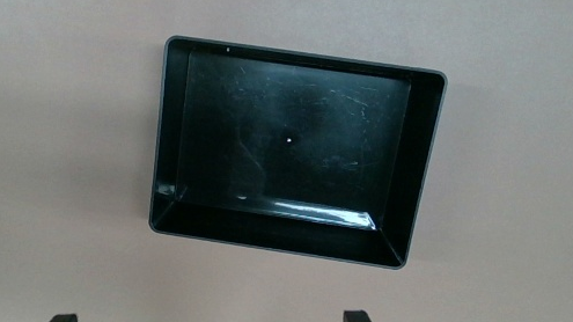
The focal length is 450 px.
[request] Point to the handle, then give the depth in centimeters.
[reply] Handle not found.
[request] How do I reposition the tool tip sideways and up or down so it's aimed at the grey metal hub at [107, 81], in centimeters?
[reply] No grey metal hub visible.
